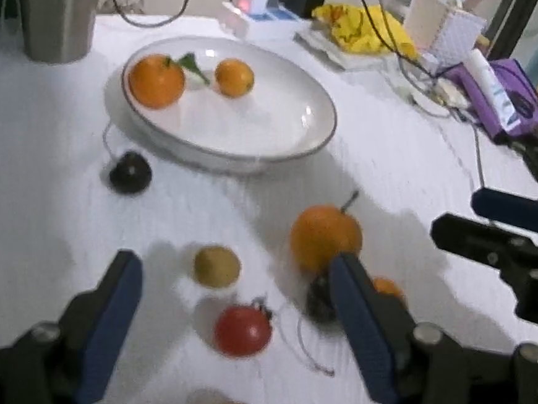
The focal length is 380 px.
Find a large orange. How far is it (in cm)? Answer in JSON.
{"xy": [323, 232], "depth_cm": 20.1}
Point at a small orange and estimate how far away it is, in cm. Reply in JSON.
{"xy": [158, 76], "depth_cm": 27.5}
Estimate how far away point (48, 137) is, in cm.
24.9
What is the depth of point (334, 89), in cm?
40.4
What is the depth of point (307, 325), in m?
0.193
